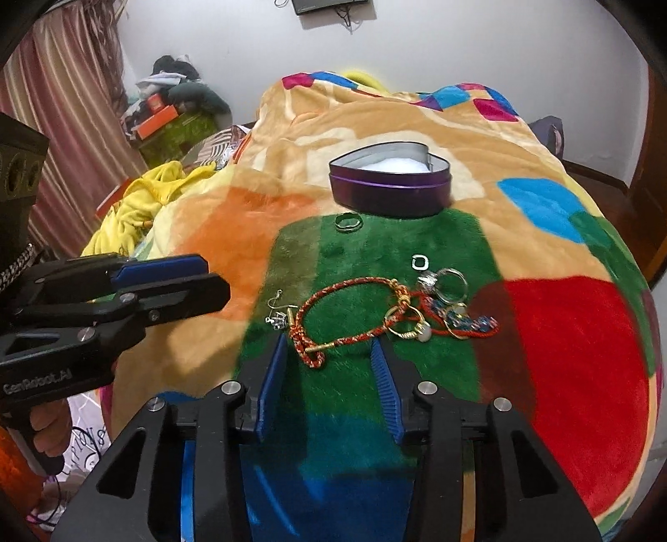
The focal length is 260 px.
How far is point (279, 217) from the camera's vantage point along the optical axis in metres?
0.21

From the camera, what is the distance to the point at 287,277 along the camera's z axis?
0.541ft

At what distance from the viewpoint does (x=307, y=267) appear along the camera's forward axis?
0.561 ft

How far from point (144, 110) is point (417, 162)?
178.8 cm

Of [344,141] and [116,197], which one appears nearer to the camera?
[344,141]

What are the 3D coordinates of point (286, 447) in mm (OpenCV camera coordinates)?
(-17, 75, 94)

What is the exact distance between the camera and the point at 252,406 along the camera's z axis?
0.07 metres

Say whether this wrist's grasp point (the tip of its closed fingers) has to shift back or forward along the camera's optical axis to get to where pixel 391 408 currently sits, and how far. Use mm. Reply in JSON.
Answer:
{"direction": "back", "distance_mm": 54}

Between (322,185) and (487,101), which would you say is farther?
(487,101)

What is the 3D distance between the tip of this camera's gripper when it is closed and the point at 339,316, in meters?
0.02

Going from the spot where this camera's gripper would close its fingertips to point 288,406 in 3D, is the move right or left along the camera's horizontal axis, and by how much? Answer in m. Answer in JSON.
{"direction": "left", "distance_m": 0.018}

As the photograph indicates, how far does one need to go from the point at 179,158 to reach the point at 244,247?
5.442 feet

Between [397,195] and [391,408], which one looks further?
[397,195]

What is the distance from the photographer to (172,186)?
1.758 feet

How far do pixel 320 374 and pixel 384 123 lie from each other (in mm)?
327

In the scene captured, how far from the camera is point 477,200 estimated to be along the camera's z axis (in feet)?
0.59

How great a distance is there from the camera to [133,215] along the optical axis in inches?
20.51

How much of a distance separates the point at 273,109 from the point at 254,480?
75.3 cm

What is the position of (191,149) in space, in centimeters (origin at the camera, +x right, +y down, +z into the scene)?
(-68.9, -65.2, 108.7)

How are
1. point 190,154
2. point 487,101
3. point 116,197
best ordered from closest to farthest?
point 487,101, point 116,197, point 190,154

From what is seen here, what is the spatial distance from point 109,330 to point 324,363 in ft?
0.31

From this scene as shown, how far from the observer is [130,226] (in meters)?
0.52

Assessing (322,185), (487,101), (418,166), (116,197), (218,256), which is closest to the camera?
(218,256)

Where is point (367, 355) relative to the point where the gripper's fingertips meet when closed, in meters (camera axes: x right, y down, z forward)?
(0.019, 0.001, -0.010)

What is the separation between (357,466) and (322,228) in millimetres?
163

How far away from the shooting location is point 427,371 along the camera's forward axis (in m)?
0.11

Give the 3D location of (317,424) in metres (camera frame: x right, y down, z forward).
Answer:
(-0.003, 0.065, 0.100)
